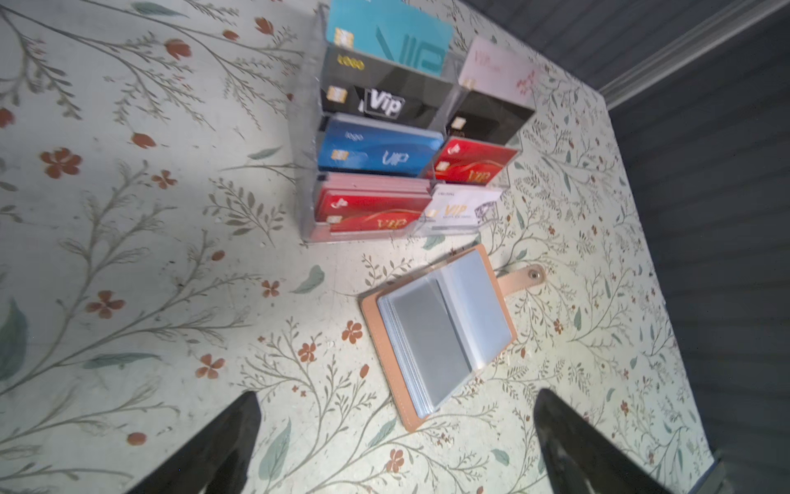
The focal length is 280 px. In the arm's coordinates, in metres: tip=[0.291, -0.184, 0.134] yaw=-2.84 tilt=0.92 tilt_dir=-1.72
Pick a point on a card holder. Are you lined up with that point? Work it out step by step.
Card holder: pixel (440, 337)
Going straight down, the gripper lands at: (305, 378)
Error right in the image ≈ 0.110 m
Error up in the image ≈ 0.026 m
Image right, in the arm's axes = (cos(yaw), sin(yaw)) = (cos(-2.84), sin(-2.84)) = (-0.955, -0.297)
Image up, in the arm's axes = (-sin(yaw), cos(yaw)) = (0.297, -0.955)
Move = error right · image right + error up · image up = 0.110 · (-0.955, -0.297) + 0.026 · (0.297, -0.955) = (-0.097, -0.057) m
Goal = tip + move = (0.291, -0.184) + (-0.097, -0.057) = (0.194, -0.241) m
Length of the move = √((-0.097)² + (-0.057)²) = 0.113 m
Lined up (within 0.02 m)? 0.113 ≥ 0.02, so no
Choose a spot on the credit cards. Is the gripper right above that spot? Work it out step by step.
Credit cards: pixel (376, 148)
Going straight down, the gripper lands at: (305, 378)
Error right in the image ≈ 0.019 m
Error up in the image ≈ 0.142 m
Image right, in the arm's axes = (cos(yaw), sin(yaw)) = (cos(-2.84), sin(-2.84)) = (-0.955, -0.297)
Image up, in the arm's axes = (-sin(yaw), cos(yaw)) = (0.297, -0.955)
Move = error right · image right + error up · image up = 0.019 · (-0.955, -0.297) + 0.142 · (0.297, -0.955) = (0.024, -0.141) m
Goal = tip + move = (0.291, -0.184) + (0.024, -0.141) = (0.315, -0.325) m
Length of the move = √(0.024² + (-0.141)²) = 0.143 m
Lined up (within 0.02 m)? 0.143 ≥ 0.02, so no
